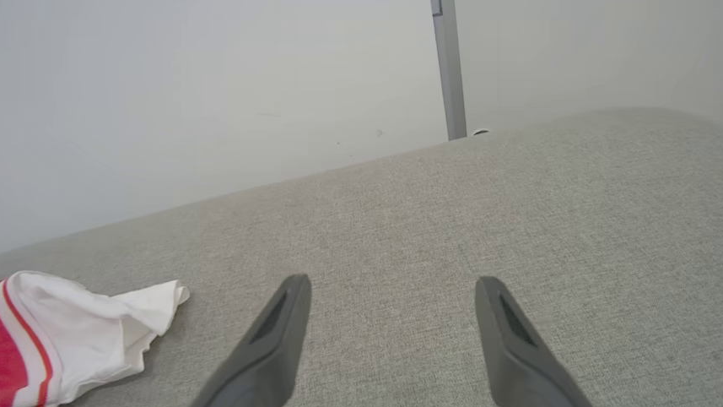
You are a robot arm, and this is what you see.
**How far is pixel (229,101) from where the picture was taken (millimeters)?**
604 millimeters

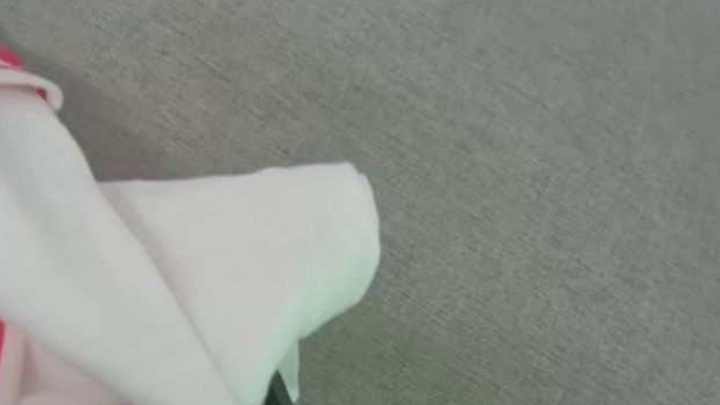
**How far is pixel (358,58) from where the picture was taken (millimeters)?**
196 millimeters

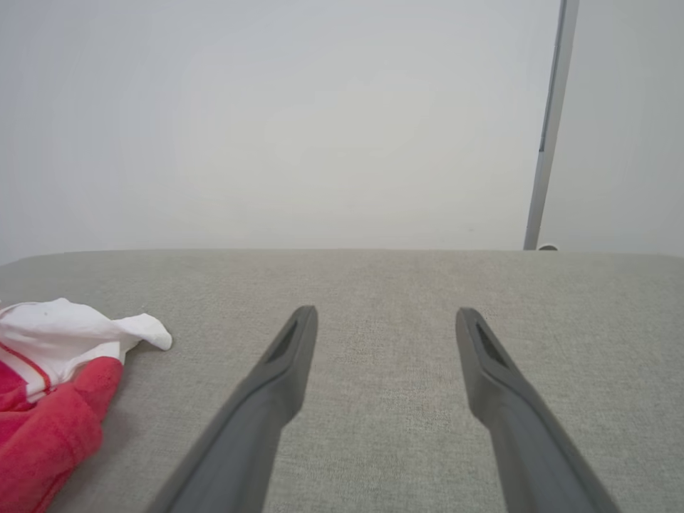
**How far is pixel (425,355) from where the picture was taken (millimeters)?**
261 millimeters

